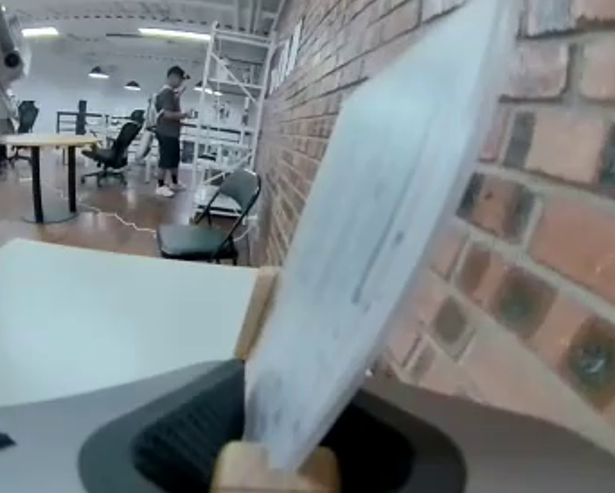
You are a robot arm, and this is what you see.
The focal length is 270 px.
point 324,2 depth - 75.4 centimeters
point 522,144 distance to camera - 18.4 centimeters
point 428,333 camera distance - 27.1 centimeters
